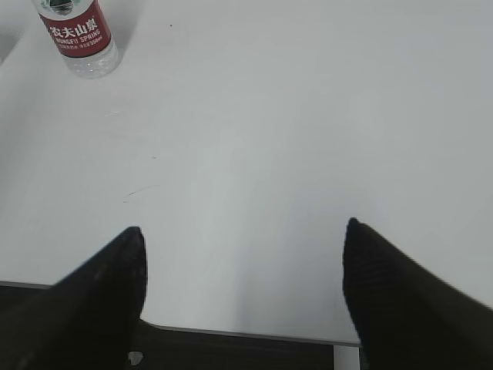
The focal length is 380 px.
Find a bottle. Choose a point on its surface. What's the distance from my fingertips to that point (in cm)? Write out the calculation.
Where the fingertips would meet: pixel (244, 250), depth ≈ 12.1 cm
Bottle: pixel (79, 37), depth ≈ 41.7 cm
Forward = object depth − fingertip depth = 41.7 − 12.1 = 29.6 cm
Right of the fingertips ≈ -18.3 cm
Down from the fingertips ≈ -17.2 cm
Distance = √(forward² + right² + down²) = √(29.6² + (-18.3)² + (-17.2)²) = 38.8 cm
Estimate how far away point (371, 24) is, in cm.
50.7
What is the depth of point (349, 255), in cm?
11.4
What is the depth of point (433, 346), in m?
0.069
